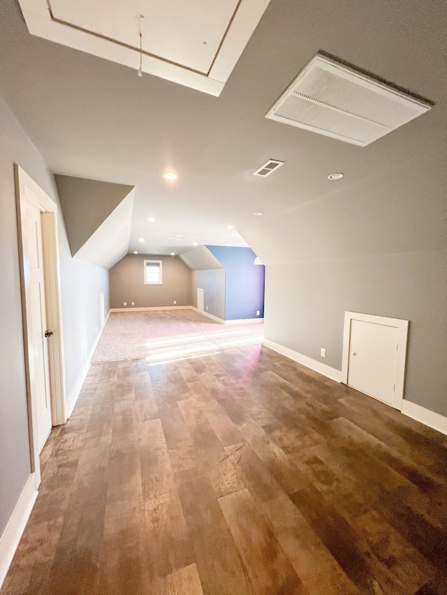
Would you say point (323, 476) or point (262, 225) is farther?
point (262, 225)

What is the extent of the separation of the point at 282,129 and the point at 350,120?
1.35ft

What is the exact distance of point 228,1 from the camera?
2.69 ft

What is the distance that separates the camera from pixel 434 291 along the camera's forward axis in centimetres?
233

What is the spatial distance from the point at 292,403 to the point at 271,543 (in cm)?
158

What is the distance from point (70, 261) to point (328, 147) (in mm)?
3077

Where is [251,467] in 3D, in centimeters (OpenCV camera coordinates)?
(22, 135, 179)

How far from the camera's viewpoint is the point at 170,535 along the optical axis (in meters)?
1.32

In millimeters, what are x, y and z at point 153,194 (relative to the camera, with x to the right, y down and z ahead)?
(-887, -1297, 2857)

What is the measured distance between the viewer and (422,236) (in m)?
2.26

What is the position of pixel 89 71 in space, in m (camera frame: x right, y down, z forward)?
(-0.66, -1.11, 1.11)

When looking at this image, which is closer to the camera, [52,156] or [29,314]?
[29,314]

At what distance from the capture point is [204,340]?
5625 millimetres

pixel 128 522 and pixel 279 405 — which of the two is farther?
pixel 279 405

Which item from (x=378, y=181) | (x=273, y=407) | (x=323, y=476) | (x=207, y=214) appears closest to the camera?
(x=323, y=476)

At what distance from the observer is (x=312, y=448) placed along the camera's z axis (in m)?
2.01

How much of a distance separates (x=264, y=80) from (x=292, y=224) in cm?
244

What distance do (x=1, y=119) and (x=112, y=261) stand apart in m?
6.70

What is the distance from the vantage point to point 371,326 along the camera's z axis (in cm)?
294

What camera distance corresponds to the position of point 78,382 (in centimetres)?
302

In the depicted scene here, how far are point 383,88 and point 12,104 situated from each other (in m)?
2.07

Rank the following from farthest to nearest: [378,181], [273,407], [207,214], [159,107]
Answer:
[207,214] → [273,407] → [378,181] → [159,107]

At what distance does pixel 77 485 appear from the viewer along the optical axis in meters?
1.63
